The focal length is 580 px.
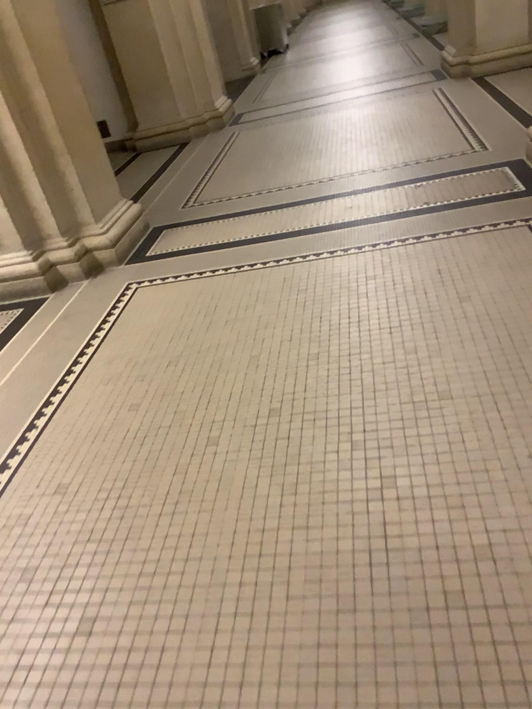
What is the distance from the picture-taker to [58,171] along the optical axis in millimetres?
3684

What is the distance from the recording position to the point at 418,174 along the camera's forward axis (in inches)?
165

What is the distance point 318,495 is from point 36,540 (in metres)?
0.93

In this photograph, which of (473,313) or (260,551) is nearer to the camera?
(260,551)

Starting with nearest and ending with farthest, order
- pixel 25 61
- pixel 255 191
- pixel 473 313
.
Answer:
1. pixel 473 313
2. pixel 25 61
3. pixel 255 191

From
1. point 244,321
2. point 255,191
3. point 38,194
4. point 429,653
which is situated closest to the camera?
point 429,653

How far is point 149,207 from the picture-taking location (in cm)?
488

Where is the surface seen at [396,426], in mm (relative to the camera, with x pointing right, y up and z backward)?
(446, -270, -1974)

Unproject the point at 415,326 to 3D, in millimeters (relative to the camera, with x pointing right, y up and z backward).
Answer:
(641, 85, -2473)

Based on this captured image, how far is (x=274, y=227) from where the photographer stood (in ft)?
12.9

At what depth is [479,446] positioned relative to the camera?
5.92 feet

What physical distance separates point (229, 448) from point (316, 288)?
1.22 metres

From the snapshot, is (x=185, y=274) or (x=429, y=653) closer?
(x=429, y=653)

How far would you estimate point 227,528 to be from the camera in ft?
5.74

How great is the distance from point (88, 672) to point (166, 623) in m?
0.21

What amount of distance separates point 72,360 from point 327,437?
4.96 ft

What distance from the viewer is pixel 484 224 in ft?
10.5

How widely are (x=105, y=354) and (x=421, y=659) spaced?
2.06 metres

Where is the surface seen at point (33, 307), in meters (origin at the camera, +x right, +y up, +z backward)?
(-1.47, 0.25, -3.69)

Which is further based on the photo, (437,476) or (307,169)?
(307,169)

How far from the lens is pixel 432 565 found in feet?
4.89

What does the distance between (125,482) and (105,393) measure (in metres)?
0.64

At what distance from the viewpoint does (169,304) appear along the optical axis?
3229mm
